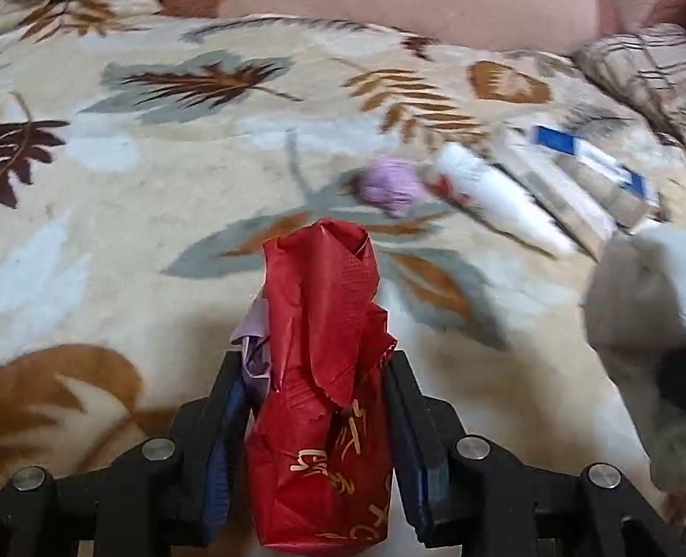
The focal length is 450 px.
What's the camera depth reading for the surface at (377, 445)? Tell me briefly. Roughly 0.100m from the viewpoint.
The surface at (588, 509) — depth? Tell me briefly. Around 0.062m.
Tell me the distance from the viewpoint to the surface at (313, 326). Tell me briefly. 0.101m, roughly.
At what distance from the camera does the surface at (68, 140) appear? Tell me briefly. Maybe 0.216m.
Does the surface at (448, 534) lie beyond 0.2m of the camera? No
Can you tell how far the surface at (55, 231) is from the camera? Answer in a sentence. That's 0.174m.
